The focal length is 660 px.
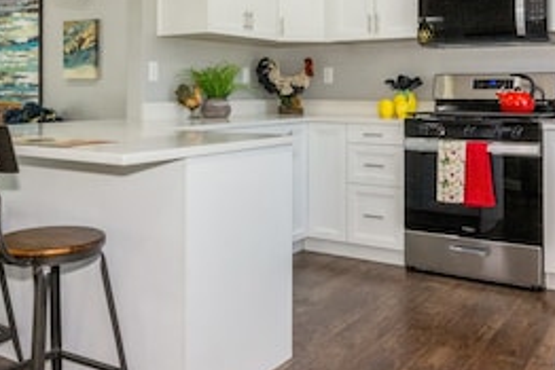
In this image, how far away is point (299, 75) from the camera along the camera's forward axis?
15.9ft

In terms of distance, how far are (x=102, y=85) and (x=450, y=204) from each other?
3.26 m

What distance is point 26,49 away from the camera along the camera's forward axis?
19.7 feet

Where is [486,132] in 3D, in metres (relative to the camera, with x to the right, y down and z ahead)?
(1.13, -0.30, 3.62)

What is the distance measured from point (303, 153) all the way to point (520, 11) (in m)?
1.55

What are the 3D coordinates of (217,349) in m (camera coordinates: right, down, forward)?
(-0.21, 0.55, 2.29)

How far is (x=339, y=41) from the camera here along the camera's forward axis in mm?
4489

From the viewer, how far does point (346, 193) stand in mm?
4239

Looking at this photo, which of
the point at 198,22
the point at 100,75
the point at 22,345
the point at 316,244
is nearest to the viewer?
the point at 22,345

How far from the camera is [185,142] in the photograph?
2.16 metres

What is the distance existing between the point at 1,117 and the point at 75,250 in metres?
4.11

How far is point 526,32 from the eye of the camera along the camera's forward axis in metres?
3.69

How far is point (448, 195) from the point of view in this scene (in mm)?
3704

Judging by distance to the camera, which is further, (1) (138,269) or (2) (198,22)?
(2) (198,22)

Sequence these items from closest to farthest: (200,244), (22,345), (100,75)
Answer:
(200,244), (22,345), (100,75)

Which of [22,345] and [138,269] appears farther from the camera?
[22,345]

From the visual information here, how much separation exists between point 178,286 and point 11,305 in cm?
84

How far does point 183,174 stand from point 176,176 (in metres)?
0.03

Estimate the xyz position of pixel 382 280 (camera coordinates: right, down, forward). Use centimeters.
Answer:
(59, 53, 384)

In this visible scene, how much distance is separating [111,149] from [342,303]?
6.01ft

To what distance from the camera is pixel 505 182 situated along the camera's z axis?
11.9ft

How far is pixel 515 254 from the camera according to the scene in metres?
3.66

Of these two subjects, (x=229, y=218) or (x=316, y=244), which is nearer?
(x=229, y=218)
